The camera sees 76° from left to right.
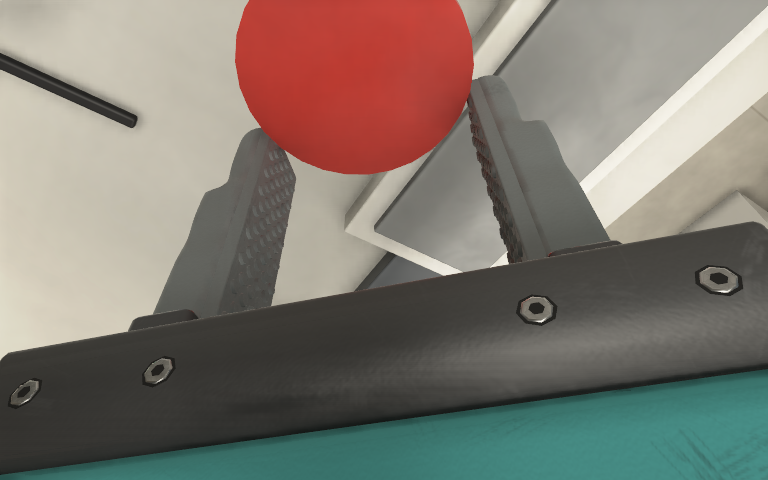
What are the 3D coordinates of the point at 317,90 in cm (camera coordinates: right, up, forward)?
(-1.8, 4.0, 13.2)

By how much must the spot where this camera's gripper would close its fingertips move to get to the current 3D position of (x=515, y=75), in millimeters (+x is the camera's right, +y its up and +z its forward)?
(95, 83, 197)

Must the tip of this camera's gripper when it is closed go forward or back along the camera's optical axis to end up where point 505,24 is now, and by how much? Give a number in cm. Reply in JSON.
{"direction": "forward", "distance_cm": 18.1}

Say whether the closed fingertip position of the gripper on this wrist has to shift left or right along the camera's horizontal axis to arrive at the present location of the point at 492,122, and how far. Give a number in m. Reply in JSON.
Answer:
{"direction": "right", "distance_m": 0.029}

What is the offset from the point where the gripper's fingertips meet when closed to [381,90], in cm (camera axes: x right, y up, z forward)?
(0.2, 0.8, -1.7)

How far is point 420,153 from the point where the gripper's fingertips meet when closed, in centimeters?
1.6

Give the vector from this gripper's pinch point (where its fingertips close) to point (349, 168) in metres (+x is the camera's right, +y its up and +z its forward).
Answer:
(-0.008, -0.011, -0.001)

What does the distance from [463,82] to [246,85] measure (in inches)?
2.27

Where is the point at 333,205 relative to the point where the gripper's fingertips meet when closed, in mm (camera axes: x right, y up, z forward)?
(-45, 0, 311)

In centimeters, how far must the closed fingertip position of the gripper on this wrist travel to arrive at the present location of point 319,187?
30.3

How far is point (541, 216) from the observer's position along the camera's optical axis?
89 mm

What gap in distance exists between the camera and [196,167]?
1.409ft

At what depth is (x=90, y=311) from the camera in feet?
1.814

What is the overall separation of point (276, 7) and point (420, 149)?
5.4cm

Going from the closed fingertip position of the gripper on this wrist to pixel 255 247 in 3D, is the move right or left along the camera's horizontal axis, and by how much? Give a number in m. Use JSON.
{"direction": "left", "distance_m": 0.027}

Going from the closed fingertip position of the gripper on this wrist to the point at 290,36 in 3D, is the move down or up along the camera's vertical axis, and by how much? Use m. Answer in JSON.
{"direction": "up", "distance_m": 0.018}

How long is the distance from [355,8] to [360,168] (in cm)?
4.6

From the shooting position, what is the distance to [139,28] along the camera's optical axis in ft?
1.152

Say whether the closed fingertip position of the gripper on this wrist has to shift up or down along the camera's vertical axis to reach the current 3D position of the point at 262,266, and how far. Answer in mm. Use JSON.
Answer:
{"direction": "down", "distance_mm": 39}

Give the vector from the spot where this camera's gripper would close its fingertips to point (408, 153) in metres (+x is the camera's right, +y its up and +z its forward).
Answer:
(0.010, -0.007, -0.004)
